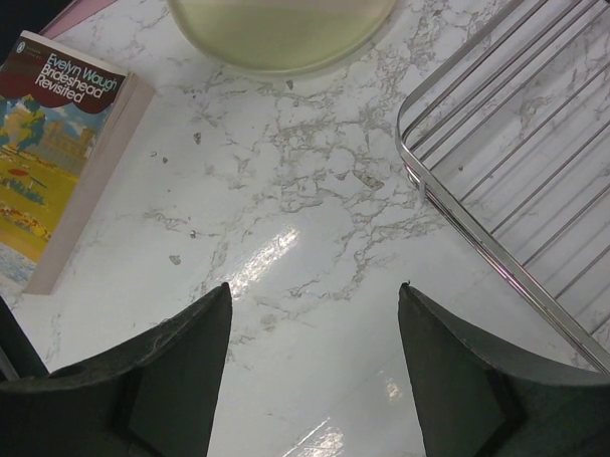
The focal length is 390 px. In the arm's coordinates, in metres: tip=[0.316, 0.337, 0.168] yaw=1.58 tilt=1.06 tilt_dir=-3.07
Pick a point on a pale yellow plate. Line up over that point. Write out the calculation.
Pale yellow plate: pixel (273, 37)
Going straight down, the gripper lands at: (339, 307)
Gap right in the picture ≈ -0.051 m
Gap up in the picture ≈ 0.225 m
Picture right, in the arm's axes = (cos(yaw), sin(yaw)) = (cos(1.58), sin(1.58)) = (-0.009, 1.000)
Picture up, in the arm's axes = (-sin(yaw), cos(yaw)) = (-1.000, -0.009)
Move = gap right × picture right + gap up × picture up = -0.051 × (-0.009, 1.000) + 0.225 × (-1.000, -0.009) = (-0.225, -0.053) m
New position = tip + move = (0.316, 0.337) + (-0.225, -0.053) = (0.091, 0.284) m
Length of the move = √((-0.225)² + (-0.053)²) = 0.231 m
Lined up before the move (within 0.02 m)? 0.231 ≥ 0.02, so no
